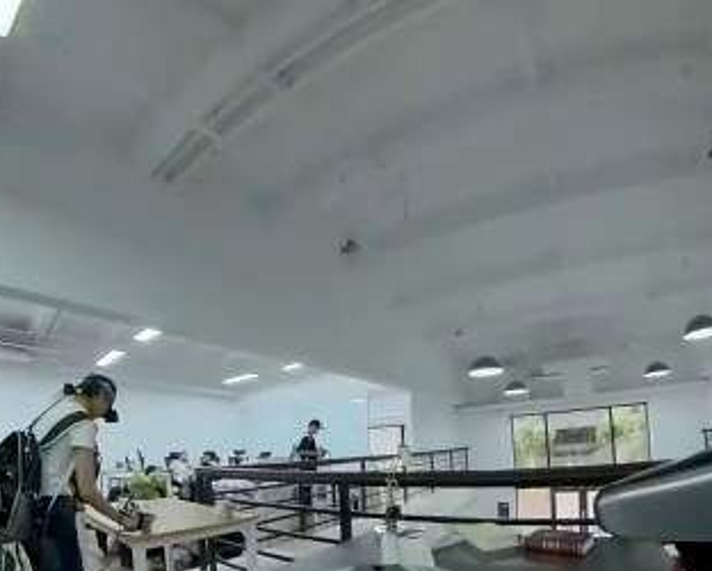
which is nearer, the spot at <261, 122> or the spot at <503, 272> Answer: spot at <261, 122>
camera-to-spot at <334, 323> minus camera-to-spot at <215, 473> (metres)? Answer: 2.27
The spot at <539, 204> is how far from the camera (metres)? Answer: 3.77
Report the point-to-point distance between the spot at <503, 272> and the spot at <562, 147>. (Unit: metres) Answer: 2.14
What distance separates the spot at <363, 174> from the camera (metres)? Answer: 3.50
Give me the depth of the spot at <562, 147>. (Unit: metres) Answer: 3.08
